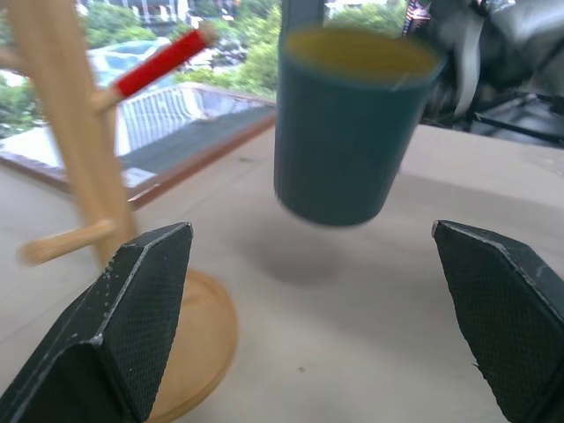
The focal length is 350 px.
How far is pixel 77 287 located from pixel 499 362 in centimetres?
29.0

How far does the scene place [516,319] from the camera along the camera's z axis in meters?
0.064

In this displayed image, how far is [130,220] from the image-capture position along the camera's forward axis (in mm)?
183

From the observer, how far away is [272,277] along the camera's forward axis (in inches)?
11.40

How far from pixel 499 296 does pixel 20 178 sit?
516 millimetres

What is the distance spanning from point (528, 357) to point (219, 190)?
0.374 meters

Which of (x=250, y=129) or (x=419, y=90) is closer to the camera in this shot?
(x=419, y=90)

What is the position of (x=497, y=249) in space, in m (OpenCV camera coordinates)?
(0.045, 0.008, 0.072)

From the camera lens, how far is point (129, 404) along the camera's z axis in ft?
0.205

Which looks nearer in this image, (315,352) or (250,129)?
(315,352)

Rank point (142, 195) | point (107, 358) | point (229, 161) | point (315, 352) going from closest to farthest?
1. point (107, 358)
2. point (315, 352)
3. point (142, 195)
4. point (229, 161)

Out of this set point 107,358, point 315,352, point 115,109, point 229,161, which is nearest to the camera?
point 107,358

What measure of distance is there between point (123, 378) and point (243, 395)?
0.167 meters

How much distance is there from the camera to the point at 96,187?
0.556ft

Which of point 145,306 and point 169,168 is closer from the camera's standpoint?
point 145,306

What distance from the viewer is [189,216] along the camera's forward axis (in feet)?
1.204

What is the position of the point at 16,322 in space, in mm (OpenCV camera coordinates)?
(-191, 78, 246)

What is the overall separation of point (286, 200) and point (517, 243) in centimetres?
18.2

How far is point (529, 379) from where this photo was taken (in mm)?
62

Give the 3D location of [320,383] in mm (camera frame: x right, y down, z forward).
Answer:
(23, 105, 212)

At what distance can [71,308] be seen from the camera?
0.204 ft

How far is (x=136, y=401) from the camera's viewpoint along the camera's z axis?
0.210 ft

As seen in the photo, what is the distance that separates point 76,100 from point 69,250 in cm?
6.5
